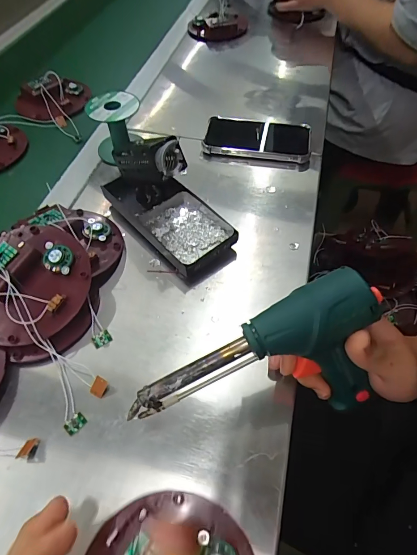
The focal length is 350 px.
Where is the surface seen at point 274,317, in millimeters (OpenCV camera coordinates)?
(44, 27, 235)

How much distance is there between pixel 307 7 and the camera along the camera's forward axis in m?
0.720

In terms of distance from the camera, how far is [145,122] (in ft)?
1.803

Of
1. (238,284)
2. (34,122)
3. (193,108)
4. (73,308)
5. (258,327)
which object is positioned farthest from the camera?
(193,108)

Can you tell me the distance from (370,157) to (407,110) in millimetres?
130

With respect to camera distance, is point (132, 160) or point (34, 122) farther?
point (34, 122)

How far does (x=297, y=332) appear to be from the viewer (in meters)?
0.226

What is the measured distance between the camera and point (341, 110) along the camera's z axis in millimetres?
791

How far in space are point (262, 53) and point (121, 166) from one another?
635 mm

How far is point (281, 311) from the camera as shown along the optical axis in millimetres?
238

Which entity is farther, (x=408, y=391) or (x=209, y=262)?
(x=209, y=262)

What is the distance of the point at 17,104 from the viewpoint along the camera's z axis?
0.588m

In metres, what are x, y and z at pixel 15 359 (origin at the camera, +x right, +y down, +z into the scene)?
(-0.176, 0.075, 0.320)

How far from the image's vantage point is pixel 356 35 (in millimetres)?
739

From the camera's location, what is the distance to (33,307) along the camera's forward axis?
31.9 centimetres

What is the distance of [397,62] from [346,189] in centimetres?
48.3

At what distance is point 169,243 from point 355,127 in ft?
2.072

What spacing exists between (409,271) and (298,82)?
52.9 cm

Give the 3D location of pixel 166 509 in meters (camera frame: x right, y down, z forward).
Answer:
(-0.030, 0.167, 0.253)

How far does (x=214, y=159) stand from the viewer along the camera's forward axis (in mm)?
504

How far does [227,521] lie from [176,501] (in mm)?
39

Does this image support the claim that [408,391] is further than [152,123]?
No

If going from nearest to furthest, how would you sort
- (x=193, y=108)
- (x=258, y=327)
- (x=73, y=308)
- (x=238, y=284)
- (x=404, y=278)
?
(x=258, y=327) < (x=73, y=308) < (x=238, y=284) < (x=404, y=278) < (x=193, y=108)
